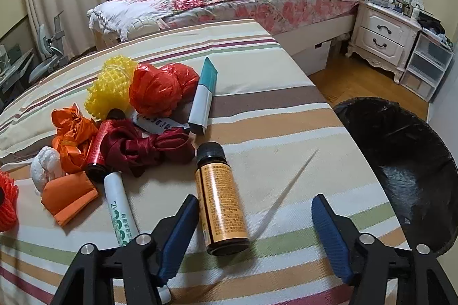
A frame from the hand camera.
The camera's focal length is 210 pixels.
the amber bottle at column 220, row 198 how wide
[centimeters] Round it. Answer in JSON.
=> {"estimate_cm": 2}
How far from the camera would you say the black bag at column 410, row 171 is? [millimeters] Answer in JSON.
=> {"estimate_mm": 316}
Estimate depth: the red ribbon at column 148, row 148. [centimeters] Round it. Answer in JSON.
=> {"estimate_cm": 13}
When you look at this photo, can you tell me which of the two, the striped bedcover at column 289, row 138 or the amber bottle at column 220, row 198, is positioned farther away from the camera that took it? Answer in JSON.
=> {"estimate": "striped bedcover"}
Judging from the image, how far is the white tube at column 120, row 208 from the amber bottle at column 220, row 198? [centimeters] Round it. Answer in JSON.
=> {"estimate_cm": 7}
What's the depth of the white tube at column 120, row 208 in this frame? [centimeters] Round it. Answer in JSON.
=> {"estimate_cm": 11}
